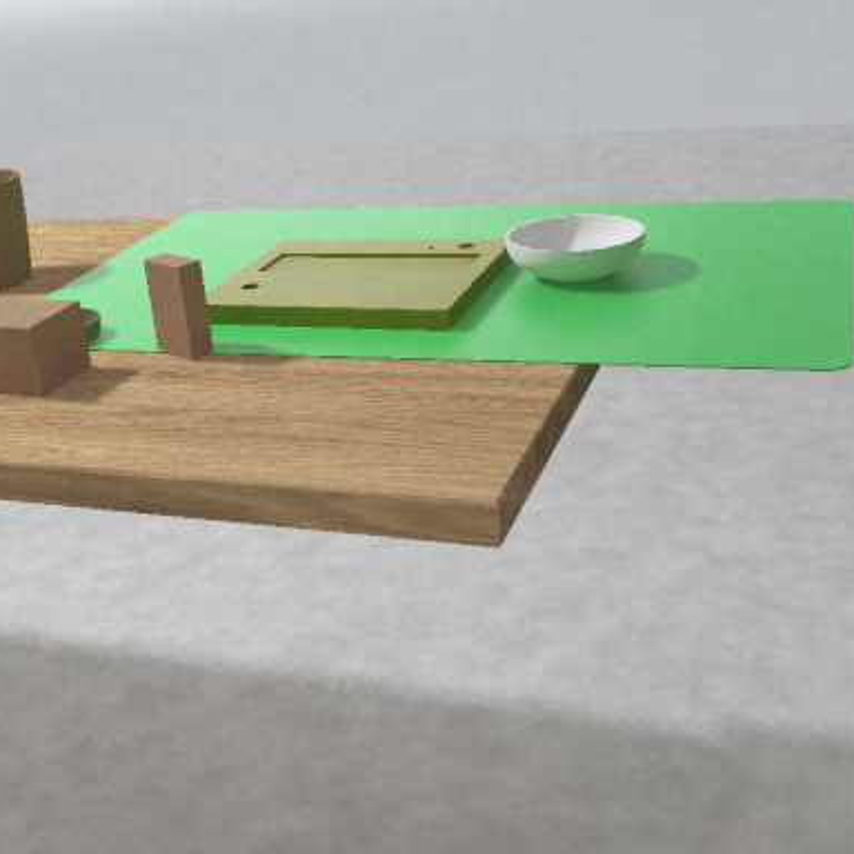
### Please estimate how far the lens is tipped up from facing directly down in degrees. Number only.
67

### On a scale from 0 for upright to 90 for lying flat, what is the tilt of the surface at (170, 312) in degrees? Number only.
0

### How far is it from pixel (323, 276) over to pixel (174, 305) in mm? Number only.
160

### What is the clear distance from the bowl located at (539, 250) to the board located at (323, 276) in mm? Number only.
10

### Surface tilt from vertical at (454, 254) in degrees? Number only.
86

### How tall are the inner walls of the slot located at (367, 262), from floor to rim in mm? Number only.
4

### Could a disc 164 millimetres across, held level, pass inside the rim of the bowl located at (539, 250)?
no

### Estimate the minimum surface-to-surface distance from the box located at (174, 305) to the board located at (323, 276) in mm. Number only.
41

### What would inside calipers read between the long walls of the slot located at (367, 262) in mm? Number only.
55

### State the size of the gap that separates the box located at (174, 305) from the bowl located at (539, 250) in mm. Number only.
252

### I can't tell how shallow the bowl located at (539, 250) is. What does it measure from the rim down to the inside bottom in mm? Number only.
26

